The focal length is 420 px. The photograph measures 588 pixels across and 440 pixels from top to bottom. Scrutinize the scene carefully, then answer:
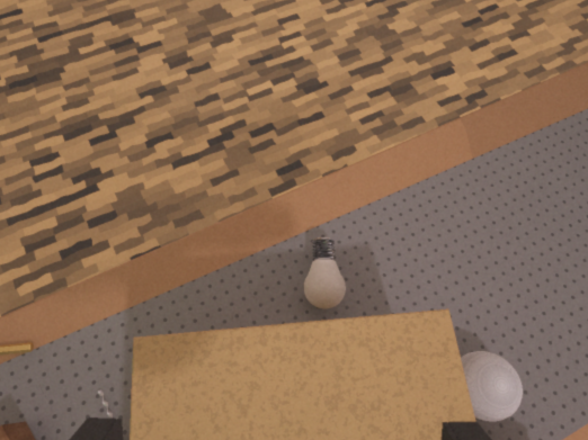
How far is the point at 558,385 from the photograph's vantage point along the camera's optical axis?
0.30 m

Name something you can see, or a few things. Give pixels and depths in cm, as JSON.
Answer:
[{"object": "ball", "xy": [491, 385], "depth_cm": 26.1}, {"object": "box", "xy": [297, 403], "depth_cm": 20.3}, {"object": "bulb", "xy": [324, 276], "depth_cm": 29.3}]

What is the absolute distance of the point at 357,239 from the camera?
1.102 feet

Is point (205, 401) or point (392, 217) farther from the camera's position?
point (392, 217)

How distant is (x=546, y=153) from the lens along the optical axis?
1.244ft

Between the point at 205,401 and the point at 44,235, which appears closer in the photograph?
the point at 205,401

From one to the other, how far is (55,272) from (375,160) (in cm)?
92.7

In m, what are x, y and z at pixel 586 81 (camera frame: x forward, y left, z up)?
(0.415, -0.283, 0.135)

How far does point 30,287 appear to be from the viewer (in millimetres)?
985

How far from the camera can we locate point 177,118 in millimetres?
1189

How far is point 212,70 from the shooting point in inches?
49.65

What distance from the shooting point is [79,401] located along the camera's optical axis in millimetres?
278

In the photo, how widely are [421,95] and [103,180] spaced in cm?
95.3

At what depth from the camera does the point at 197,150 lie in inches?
45.48

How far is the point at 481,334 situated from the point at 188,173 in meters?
0.94

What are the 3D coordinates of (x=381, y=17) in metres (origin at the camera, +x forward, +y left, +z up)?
(1.389, -0.288, 0.671)

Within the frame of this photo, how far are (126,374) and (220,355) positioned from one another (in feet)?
0.38
